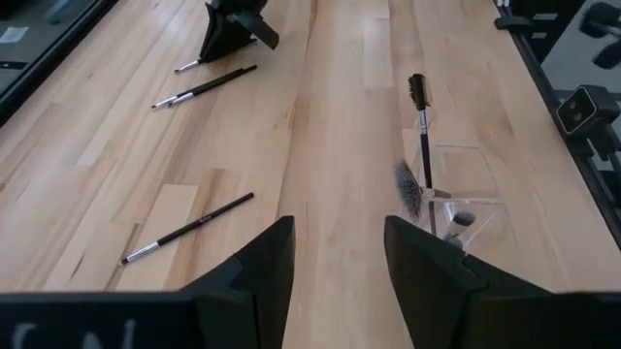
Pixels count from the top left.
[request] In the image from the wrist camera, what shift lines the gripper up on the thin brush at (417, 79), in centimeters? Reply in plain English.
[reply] The offset is 7.6 cm right and 4.4 cm up.
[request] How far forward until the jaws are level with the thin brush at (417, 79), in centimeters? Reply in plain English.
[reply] Estimated 17.4 cm.
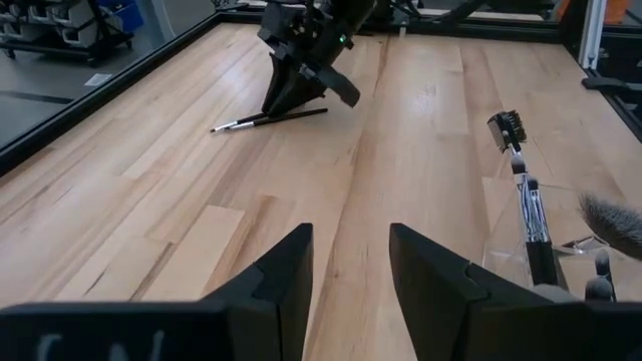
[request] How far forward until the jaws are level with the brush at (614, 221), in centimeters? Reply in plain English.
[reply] Estimated 2.8 cm.
